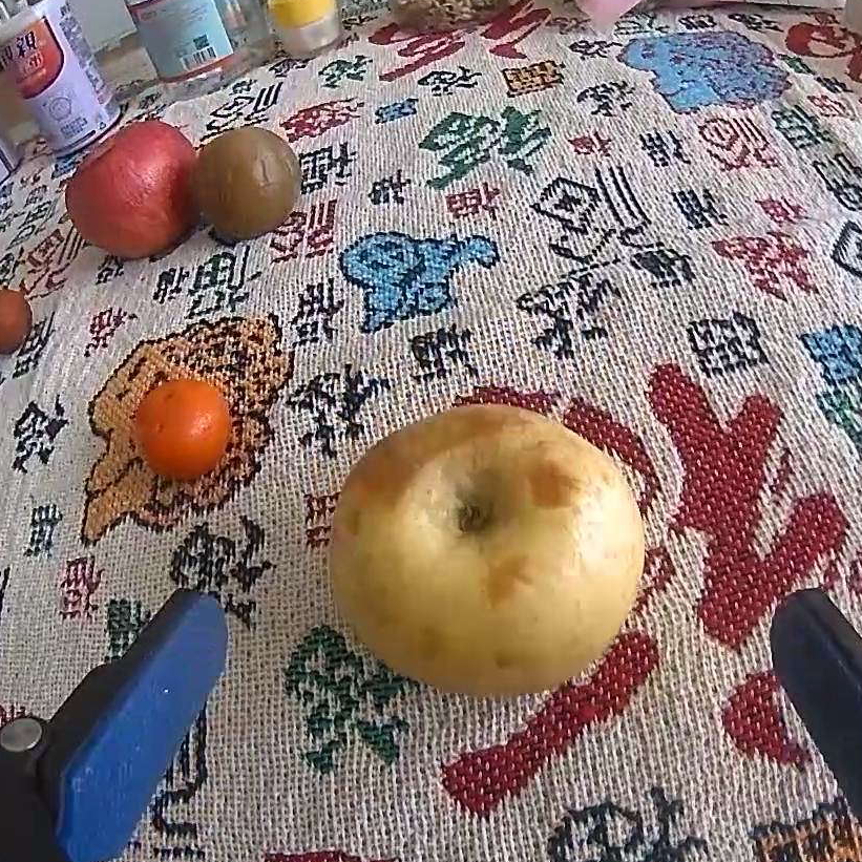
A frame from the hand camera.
For someone standing behind the camera and looking the same way, is the red apple @ column 131, row 189 to their left or right?
Answer: Left
To push the red apple @ column 131, row 189 away from the round brown-green fruit @ column 487, row 540, should I put my hand on the right or left side of the red apple @ column 131, row 189, as seen from the camera?
Answer: Right
Would `dist(the red apple @ column 131, row 189) > dist(the round brown-green fruit @ column 487, row 540)` evaluate to true, with dist measured from the camera?
Answer: Yes
